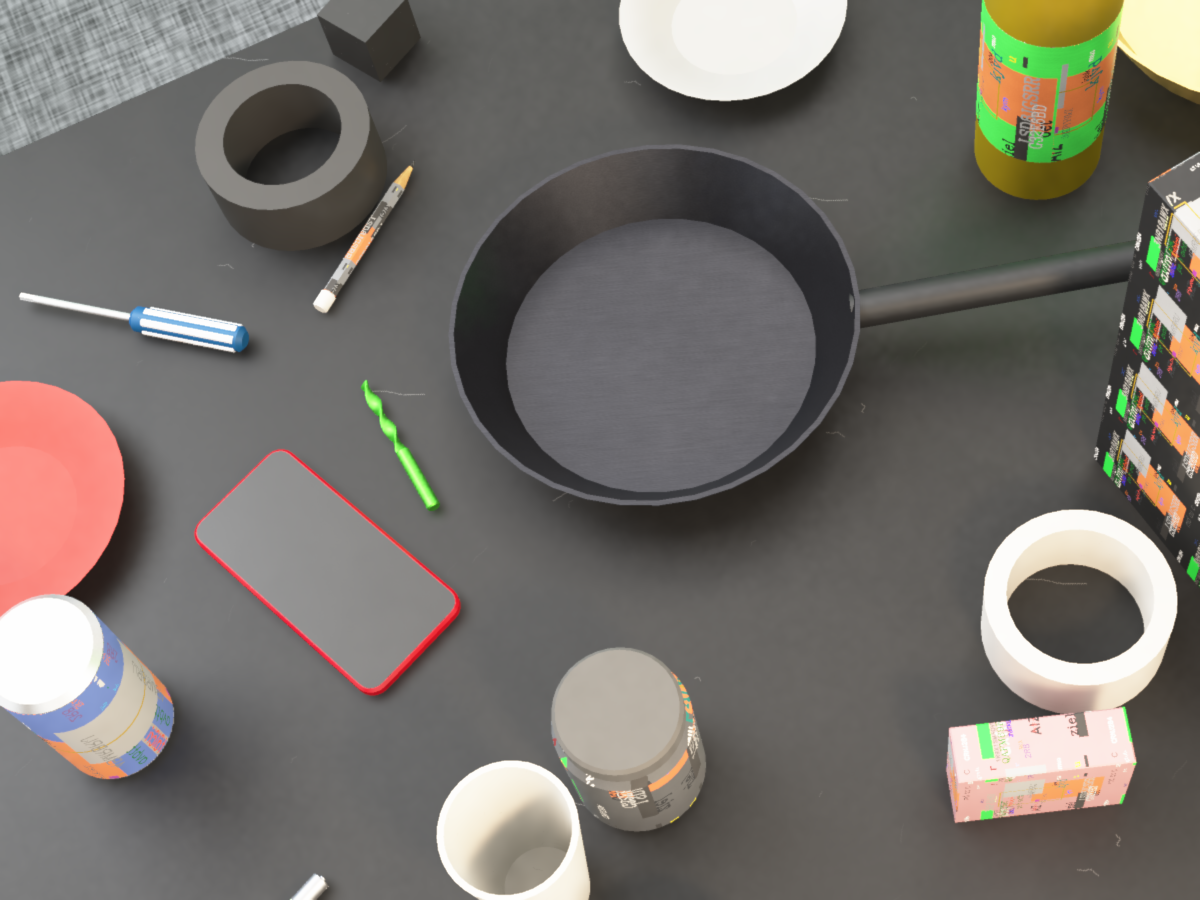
[INFO] more distant: the jar at pixel (628, 739) or the point at (309, 9): point at (309, 9)
[INFO] the pan at pixel (683, 321) camera depth (mm): 1212
[INFO] deeper of the point at (269, 246) and the point at (672, 706): point at (269, 246)
[INFO] the jar at pixel (628, 739) to the phone at pixel (328, 571) straight line (mm): 249
